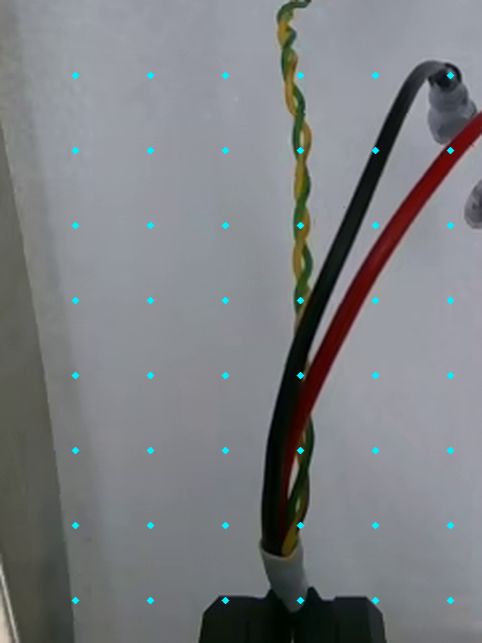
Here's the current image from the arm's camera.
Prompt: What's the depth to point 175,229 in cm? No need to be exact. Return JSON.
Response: {"answer_cm": 17}

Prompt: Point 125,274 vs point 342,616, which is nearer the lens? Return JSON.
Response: {"answer": "point 342,616"}

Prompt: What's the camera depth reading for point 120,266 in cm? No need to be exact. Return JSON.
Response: {"answer_cm": 17}

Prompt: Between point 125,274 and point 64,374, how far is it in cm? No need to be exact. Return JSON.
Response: {"answer_cm": 3}

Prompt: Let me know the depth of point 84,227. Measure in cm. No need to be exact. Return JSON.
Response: {"answer_cm": 17}

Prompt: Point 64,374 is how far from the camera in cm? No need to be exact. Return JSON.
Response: {"answer_cm": 19}

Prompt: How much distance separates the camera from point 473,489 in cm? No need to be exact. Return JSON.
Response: {"answer_cm": 18}

